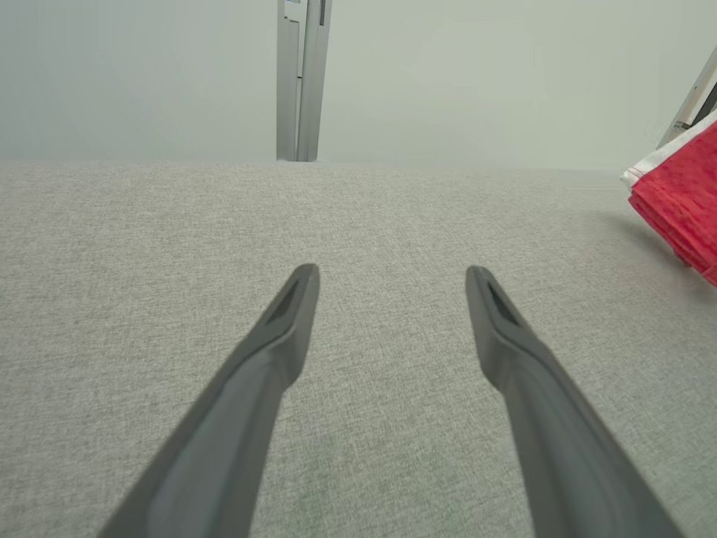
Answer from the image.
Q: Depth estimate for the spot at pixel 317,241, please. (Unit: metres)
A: 0.26
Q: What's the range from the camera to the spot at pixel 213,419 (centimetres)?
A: 6
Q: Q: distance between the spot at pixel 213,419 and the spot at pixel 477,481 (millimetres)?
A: 132
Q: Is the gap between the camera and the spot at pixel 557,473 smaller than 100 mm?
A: yep
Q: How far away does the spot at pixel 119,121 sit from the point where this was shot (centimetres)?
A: 57
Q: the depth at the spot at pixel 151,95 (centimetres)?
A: 56
